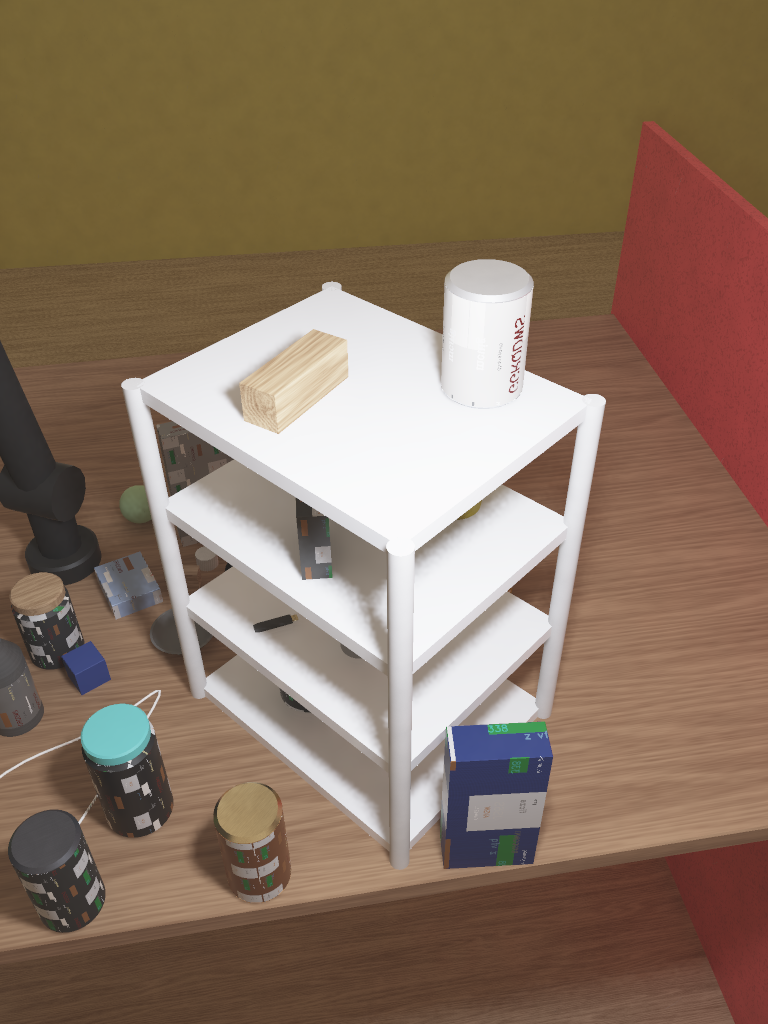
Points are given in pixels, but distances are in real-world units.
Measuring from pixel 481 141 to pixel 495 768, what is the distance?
11.681 feet

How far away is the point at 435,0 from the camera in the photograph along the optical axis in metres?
3.542

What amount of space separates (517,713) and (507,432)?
0.436 m

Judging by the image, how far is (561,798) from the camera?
1.028 meters

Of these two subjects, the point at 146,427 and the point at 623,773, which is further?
the point at 623,773

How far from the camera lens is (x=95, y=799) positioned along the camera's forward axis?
40.55 inches

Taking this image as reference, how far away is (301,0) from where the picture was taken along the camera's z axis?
11.439 ft

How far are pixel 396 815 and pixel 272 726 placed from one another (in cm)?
23.9

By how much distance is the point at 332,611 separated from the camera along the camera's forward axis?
0.831m

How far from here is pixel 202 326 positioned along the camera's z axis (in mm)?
3617

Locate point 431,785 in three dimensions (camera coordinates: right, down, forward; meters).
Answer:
(0.052, 0.302, 1.024)

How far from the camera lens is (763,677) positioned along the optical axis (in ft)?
3.790

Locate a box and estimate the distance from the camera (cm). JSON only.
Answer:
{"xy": [493, 793], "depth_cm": 87.9}

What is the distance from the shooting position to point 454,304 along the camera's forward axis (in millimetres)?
764

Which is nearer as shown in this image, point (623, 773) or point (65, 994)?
point (623, 773)

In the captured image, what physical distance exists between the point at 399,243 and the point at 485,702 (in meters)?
3.370

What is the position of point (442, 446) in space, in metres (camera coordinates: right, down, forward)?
(0.049, -0.055, 0.777)

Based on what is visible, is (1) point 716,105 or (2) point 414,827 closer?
(2) point 414,827
